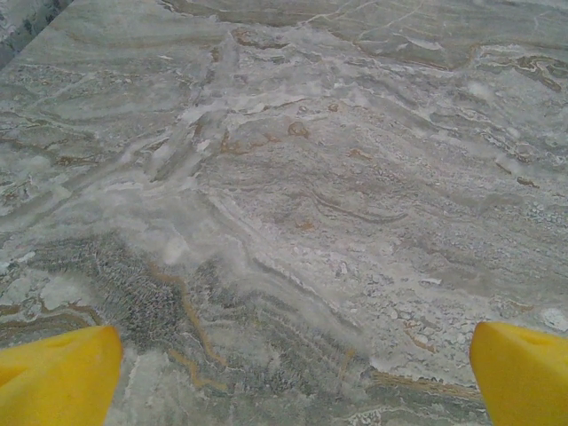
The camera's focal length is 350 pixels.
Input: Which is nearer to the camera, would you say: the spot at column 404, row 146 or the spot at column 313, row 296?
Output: Pretty sure it's the spot at column 313, row 296.
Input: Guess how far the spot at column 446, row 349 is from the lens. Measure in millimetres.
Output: About 145 mm from the camera.
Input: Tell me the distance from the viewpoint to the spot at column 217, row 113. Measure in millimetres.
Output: It's 239 mm away.
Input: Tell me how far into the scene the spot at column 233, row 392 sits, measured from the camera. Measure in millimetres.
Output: Roughly 135 mm from the viewpoint.
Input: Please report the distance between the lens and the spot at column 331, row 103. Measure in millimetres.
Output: 244 mm from the camera.
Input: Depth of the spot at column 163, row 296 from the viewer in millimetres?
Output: About 159 mm from the camera.
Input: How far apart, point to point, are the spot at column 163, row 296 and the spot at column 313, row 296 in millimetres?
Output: Roughly 69 mm.
